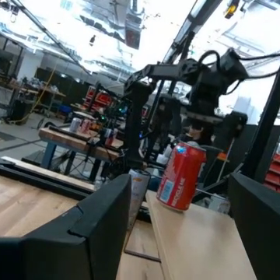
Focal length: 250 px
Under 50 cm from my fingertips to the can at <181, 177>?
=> Yes.
